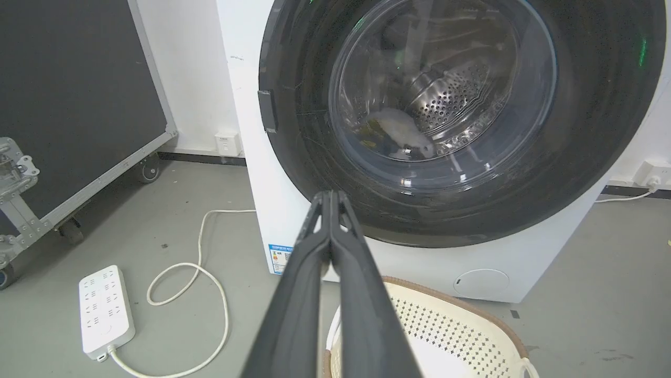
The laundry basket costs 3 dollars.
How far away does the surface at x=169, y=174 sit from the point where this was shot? 1.138 metres
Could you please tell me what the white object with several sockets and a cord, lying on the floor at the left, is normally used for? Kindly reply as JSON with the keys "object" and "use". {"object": "power strip", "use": "supplying electricity to several plugged-in devices"}
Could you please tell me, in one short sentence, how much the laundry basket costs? The laundry basket costs 3 dollars.
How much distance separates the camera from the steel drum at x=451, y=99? 0.393 metres
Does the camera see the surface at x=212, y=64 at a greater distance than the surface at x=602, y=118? yes
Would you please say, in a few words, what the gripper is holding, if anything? Nothing that can be seen
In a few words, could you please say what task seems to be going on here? Doing laundry, it seems
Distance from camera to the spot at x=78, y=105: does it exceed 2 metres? no
